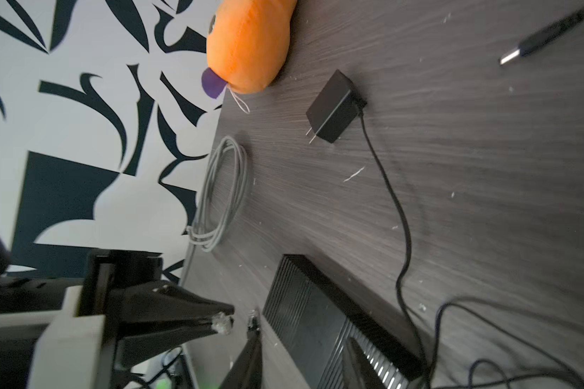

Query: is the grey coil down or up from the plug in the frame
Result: up
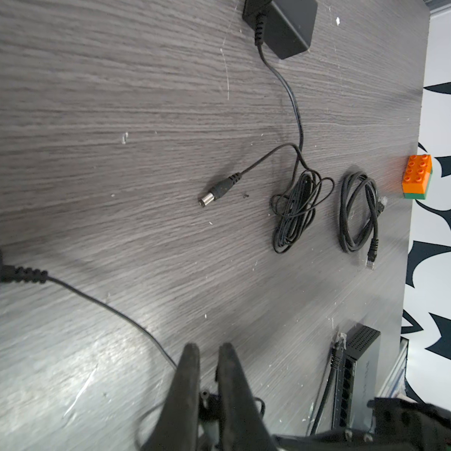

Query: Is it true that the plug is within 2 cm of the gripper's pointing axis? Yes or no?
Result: No.
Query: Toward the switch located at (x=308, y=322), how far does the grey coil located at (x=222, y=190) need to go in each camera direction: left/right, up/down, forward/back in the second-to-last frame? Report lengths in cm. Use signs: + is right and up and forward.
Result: [16.0, -12.6, -26.3]
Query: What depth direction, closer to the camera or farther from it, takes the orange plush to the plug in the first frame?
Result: closer
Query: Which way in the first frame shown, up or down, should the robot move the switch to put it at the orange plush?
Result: up
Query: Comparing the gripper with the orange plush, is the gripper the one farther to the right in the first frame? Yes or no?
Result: Yes.
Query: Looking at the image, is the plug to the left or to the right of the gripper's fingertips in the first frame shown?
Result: left
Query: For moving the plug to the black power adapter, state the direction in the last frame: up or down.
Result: up
